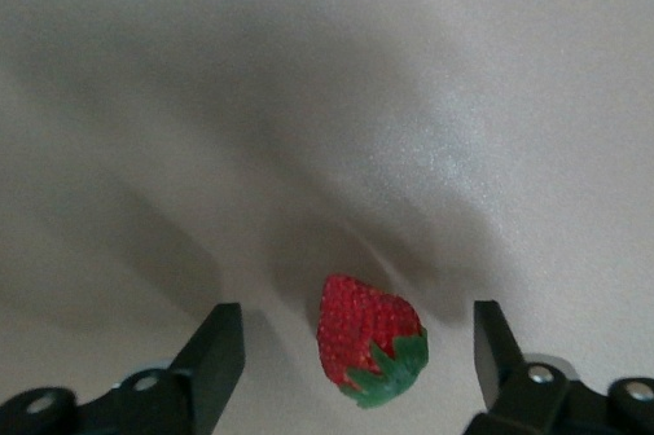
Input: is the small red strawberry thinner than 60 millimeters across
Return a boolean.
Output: True
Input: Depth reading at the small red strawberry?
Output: 135 millimeters.
